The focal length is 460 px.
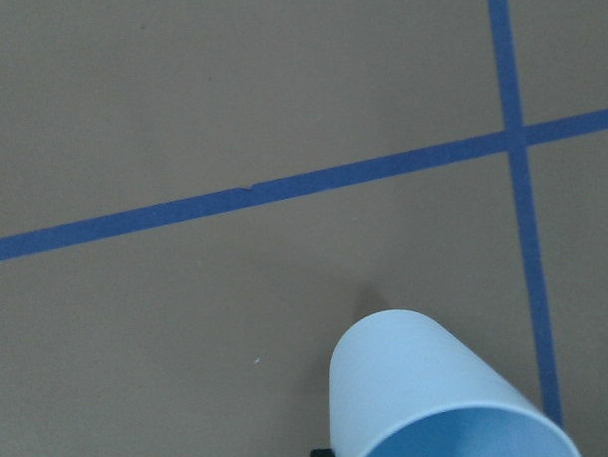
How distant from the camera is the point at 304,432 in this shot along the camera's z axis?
0.762ft

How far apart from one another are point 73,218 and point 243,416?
12.4 centimetres

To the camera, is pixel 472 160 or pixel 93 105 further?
pixel 472 160

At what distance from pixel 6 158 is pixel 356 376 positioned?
0.578ft

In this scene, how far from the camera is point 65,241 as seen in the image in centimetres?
21.0

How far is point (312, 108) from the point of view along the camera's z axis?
21.6 centimetres

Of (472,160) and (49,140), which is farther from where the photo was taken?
(472,160)

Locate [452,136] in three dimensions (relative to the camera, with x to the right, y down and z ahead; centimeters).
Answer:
(7.2, -4.5, 22.5)

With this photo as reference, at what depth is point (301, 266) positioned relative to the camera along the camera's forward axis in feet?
0.73

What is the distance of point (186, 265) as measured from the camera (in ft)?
0.71

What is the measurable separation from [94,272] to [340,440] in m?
0.14

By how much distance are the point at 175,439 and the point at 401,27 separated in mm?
225

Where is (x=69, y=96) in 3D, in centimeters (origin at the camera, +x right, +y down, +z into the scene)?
(-10.4, -5.8, 20.4)

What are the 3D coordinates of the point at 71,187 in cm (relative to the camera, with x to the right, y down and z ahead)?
(-10.5, -1.9, 20.8)

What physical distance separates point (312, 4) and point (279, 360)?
0.553ft

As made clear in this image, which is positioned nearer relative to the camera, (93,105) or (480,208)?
(93,105)

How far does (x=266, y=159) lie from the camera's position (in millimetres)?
216

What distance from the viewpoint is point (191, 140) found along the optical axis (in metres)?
0.21

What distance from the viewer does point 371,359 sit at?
6.62 inches

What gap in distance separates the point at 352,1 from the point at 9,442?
261 millimetres

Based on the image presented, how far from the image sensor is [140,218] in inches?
8.37
